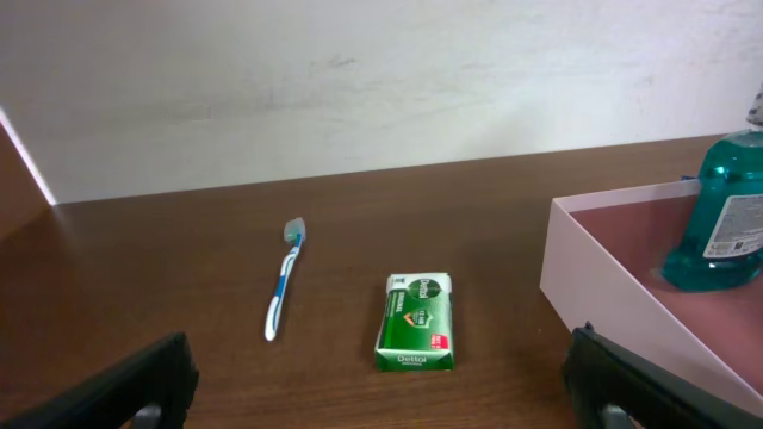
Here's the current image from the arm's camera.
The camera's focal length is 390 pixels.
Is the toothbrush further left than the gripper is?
yep
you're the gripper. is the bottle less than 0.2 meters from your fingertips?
nope
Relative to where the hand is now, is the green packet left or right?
right
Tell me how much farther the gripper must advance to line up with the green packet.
0.139 meters
